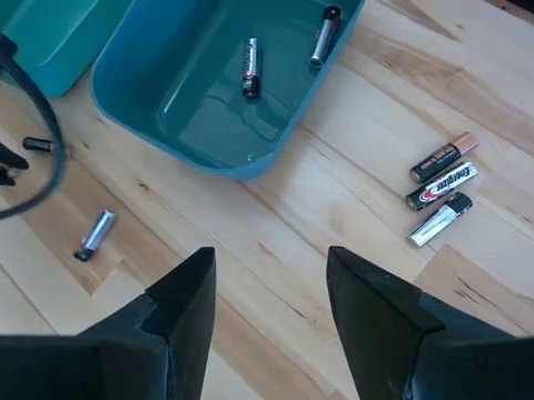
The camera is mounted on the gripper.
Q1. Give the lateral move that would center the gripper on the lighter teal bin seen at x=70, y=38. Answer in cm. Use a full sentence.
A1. Centering the tool tip on the lighter teal bin seen at x=70, y=38 calls for a sideways translation of 15.5 cm left.

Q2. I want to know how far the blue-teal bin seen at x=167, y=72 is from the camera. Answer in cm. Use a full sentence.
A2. Seen from the camera, the blue-teal bin seen at x=167, y=72 lies at a depth of 32.0 cm.

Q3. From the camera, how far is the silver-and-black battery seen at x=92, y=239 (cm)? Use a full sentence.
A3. The distance between the camera and the silver-and-black battery seen at x=92, y=239 comes out to 31.7 cm.

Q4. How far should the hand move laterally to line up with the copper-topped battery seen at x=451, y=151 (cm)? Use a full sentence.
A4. Relative to the jaws, the side-to-side position of the copper-topped battery seen at x=451, y=151 is 14.7 cm right.

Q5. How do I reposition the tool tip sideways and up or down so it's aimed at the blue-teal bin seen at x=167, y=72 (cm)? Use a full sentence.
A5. You point straight at the blue-teal bin seen at x=167, y=72 after moving 7.0 cm left and 5.3 cm up.

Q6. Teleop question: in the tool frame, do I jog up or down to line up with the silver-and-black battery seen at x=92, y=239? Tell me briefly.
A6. Shift down.

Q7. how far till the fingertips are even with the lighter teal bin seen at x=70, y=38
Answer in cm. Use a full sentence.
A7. The remaining forward travel before the fingers are even with the lighter teal bin seen at x=70, y=38 is 25.0 cm.

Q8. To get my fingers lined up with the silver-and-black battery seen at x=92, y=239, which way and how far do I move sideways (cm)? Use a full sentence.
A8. The TCP must translate sideways to align with the silver-and-black battery seen at x=92, y=239, by 13.5 cm left.

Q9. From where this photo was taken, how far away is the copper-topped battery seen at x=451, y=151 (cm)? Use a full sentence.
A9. The estimated depth of the copper-topped battery seen at x=451, y=151 from the camera is 26.1 cm.

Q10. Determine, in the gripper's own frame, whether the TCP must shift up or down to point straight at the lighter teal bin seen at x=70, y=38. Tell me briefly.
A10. Move the gripper up.

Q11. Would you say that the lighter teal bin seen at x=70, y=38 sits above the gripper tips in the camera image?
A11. Yes.

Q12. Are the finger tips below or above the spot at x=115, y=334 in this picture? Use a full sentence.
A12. In the picture, the finger tips are above the spot at x=115, y=334.

